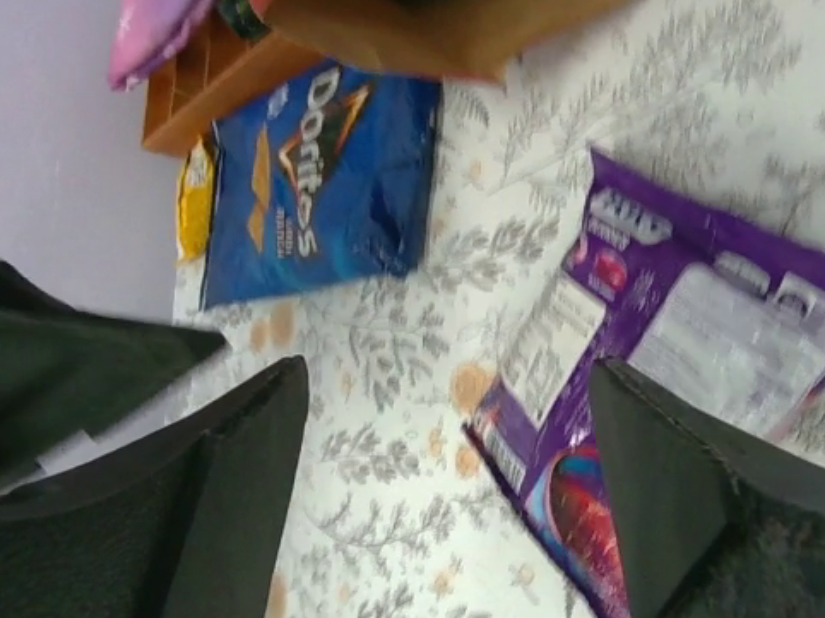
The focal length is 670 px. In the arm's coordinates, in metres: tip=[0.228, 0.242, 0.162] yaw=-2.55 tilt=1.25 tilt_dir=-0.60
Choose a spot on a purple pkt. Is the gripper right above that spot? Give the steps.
Purple pkt: pixel (740, 317)
Going straight down, the gripper lands at: (726, 396)
Error right in the image ≈ 0.007 m
Error up in the image ≈ 0.027 m
Image right, in the arm's axes = (cos(yaw), sin(yaw)) = (cos(-2.55), sin(-2.55)) = (-0.830, -0.558)
Image up, in the arm's axes = (-sin(yaw), cos(yaw)) = (0.558, -0.830)
Move = error right * image right + error up * image up = 0.007 * (-0.830, -0.558) + 0.027 * (0.558, -0.830) = (0.009, -0.026) m
Target = tip + move = (0.228, 0.242) + (0.009, -0.026) = (0.237, 0.216) m
Distance to move = sqrt(0.009^2 + (-0.026)^2) = 0.028 m
Lined up (within 0.02 m)? 0.028 >= 0.02, so no
